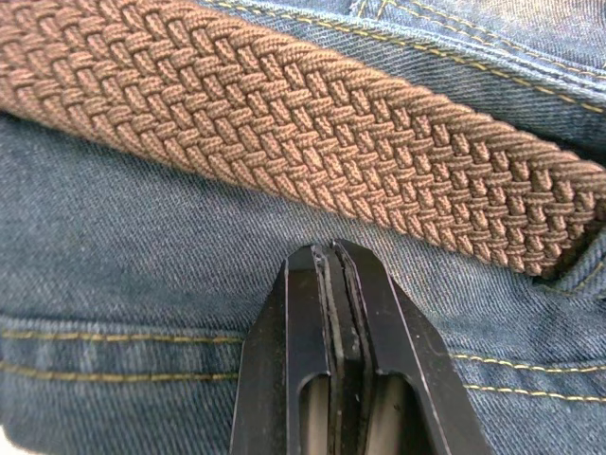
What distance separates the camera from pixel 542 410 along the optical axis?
91 mm

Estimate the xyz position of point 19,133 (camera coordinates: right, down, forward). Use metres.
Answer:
(-0.065, -0.021, 0.085)

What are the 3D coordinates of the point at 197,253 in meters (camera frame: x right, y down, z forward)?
(-0.025, 0.007, 0.088)

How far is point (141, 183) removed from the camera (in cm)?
8.8

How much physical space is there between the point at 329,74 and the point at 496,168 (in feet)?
0.147

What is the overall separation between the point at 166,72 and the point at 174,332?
5.5cm

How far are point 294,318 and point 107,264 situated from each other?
0.155 feet

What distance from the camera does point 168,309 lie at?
3.28 inches

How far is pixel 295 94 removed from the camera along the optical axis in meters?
0.080

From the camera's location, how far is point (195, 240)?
0.089m

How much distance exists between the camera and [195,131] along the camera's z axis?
0.080 metres

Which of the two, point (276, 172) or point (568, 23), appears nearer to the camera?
point (276, 172)

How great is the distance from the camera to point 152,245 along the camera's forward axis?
0.086m

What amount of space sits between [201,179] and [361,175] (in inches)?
1.54

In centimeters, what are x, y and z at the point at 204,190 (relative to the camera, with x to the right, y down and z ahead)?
(-2.4, -0.9, 9.2)

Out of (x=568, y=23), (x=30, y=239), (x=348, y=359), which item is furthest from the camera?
(x=568, y=23)

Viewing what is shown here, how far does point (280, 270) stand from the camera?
7.4 centimetres

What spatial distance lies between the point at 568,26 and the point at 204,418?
152mm

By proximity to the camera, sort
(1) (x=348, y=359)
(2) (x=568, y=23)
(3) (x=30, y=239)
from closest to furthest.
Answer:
(1) (x=348, y=359), (3) (x=30, y=239), (2) (x=568, y=23)

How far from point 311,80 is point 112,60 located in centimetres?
4.1

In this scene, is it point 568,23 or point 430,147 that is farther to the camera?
point 568,23

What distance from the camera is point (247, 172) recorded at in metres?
0.084
